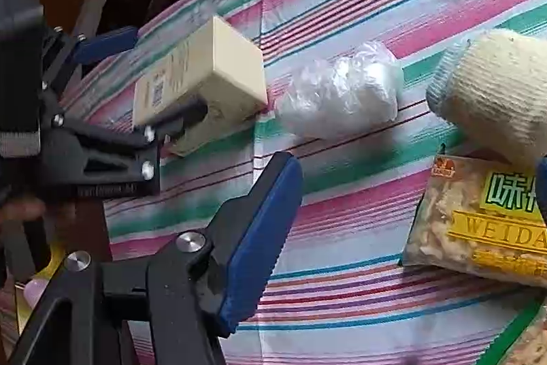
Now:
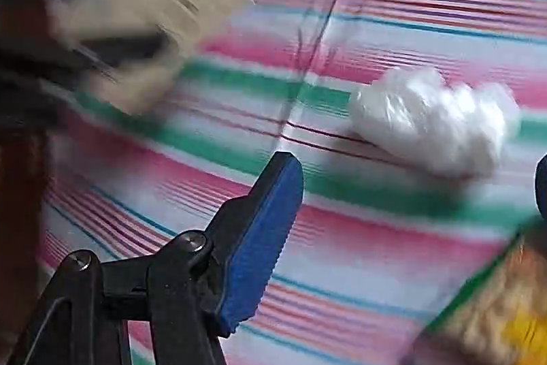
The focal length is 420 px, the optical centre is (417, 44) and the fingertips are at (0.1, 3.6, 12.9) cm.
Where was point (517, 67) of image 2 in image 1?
[393, 29]
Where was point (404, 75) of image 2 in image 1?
[298, 74]
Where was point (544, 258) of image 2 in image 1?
[457, 157]
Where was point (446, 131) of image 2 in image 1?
[333, 95]
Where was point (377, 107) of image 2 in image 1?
[288, 107]
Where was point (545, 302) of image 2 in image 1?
[472, 190]
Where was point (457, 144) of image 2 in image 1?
[348, 102]
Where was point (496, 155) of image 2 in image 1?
[388, 97]
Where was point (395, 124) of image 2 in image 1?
[300, 110]
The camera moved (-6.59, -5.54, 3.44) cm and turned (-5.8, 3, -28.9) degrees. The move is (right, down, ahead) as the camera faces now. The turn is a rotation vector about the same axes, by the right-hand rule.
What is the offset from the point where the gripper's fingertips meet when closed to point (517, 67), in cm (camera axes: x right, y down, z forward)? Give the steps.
Match in image 1: (393, 29)
Lens distortion: small
Corrected for the turn = (393, 29) rotated by (5.8, -3, 28.9) degrees = (392, -28)
Shift in x = 392 − 517 = -125 px
Pixels from centre = 392 − 417 = -25 px
Depth = (focal length × move right − pixels from centre × move ahead) ÷ shift = (420 × (-6.59) − (-25) × 3.44) ÷ (-125) = (-2767.8 − (-86)) ÷ (-125) = -2681.8 ÷ (-125) = 21.5 cm
Right of the camera = (x − centre x) × depth ÷ focal length = (517 − 417) × 21.5 ÷ 420 = 5.1 cm
Down from the camera = (y − centre y) × depth ÷ focal length = (67 − 44) × 21.5 ÷ 420 = 1.2 cm
Offset = (right, down, depth) − fingertips = (5.1, 1.2, 21.5) − (0.1, 3.6, 12.9) = (5.0, -2.4, 8.6) cm
Between the fingers? no
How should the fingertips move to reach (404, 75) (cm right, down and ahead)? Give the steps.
Match in image 1: (298, 74)
Lens distortion: small
Corrected for the turn = (298, 74) rotated by (5.8, -3, 28.9) degrees = (285, -35)
Shift in x = 285 − 404 = -119 px
Pixels from centre = 285 − 417 = -132 px
Depth = (focal length × move right − pixels from centre × move ahead) ÷ shift = (420 × (-6.59) − (-132) × 3.44) ÷ (-119) = (-2767.8 − (-454.08)) ÷ (-119) = -2313.72 ÷ (-119) = 19.4 cm
Right of the camera = (x − centre x) × depth ÷ focal length = (404 − 417) × 19.4 ÷ 420 = -0.6 cm
Down from the camera = (y − centre y) × depth ÷ focal length = (75 − 44) × 19.4 ÷ 420 = 1.4 cm
Offset = (right, down, depth) − fingertips = (-0.6, 1.4, 19.4) − (0.1, 3.6, 12.9) = (-0.7, -2.2, 6.5) cm
Between the fingers? no
